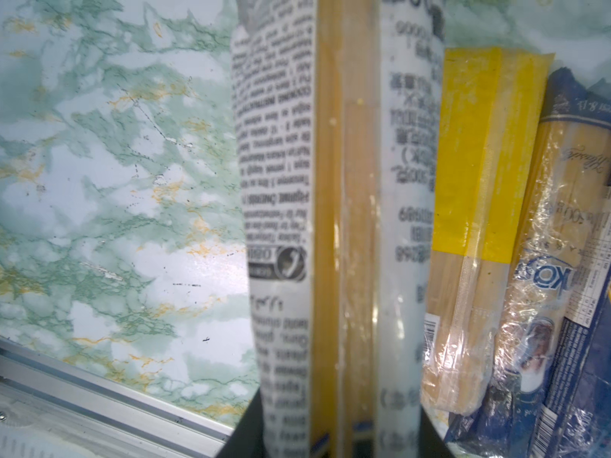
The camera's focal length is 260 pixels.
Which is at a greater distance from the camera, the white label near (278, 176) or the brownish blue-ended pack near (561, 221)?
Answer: brownish blue-ended pack
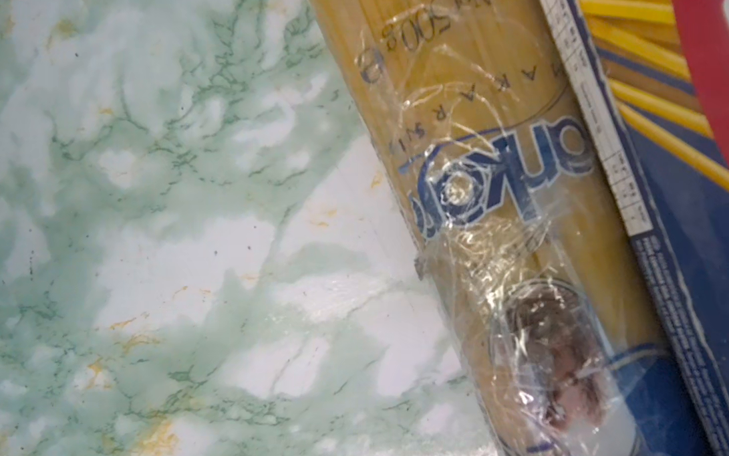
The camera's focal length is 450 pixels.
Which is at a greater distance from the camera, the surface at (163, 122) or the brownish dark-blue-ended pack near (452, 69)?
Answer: surface at (163, 122)
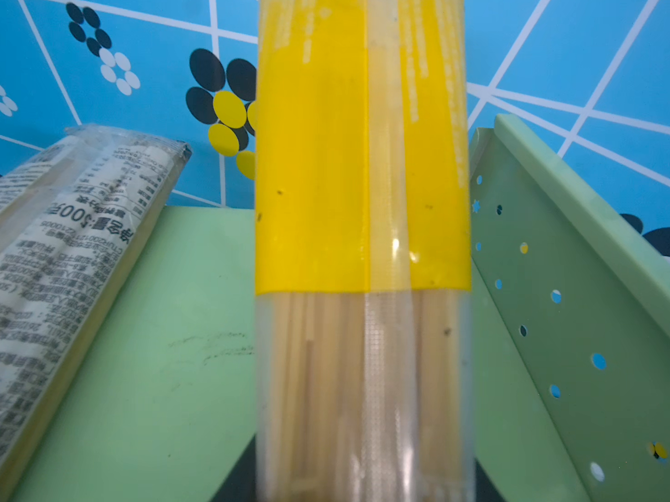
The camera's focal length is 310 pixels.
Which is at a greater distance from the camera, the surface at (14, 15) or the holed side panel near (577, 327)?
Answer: surface at (14, 15)
